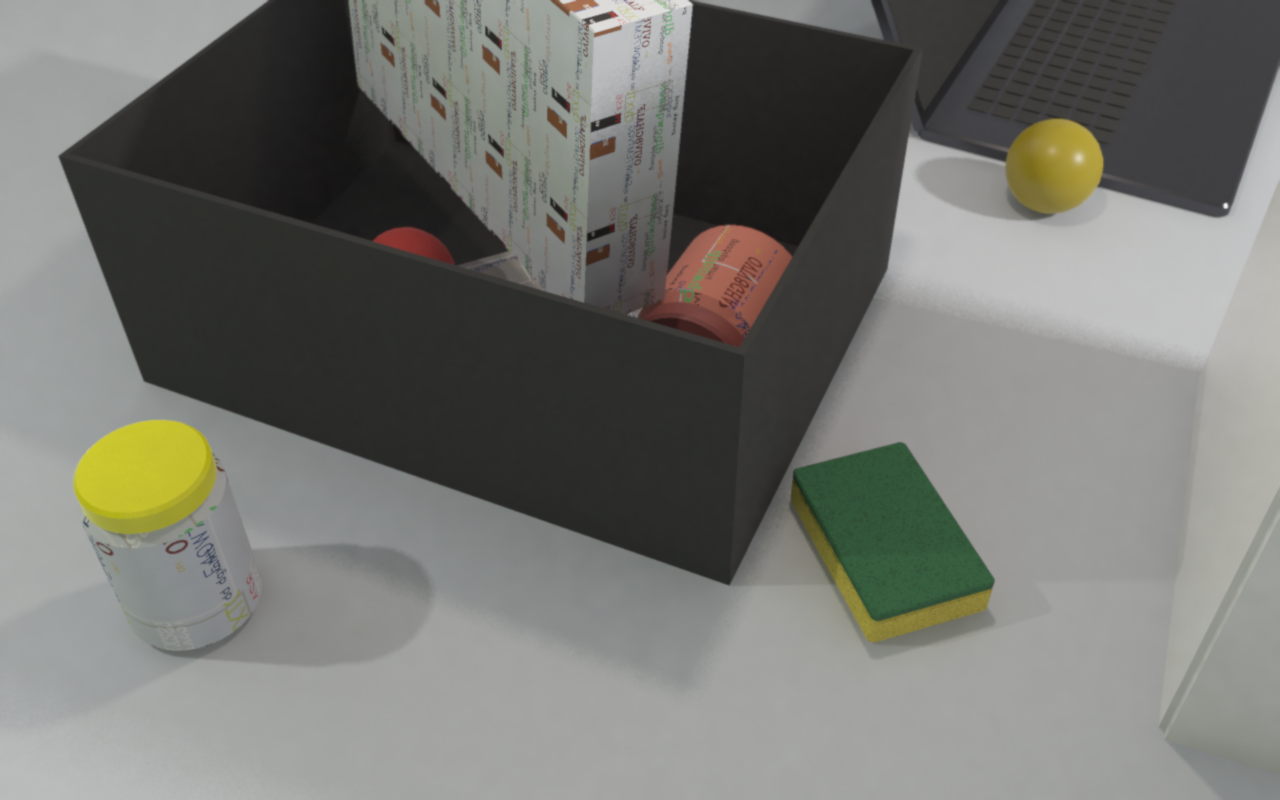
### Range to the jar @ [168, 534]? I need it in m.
0.618

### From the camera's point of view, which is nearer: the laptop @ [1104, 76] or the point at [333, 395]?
point at [333, 395]

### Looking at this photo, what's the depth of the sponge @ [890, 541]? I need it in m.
0.697

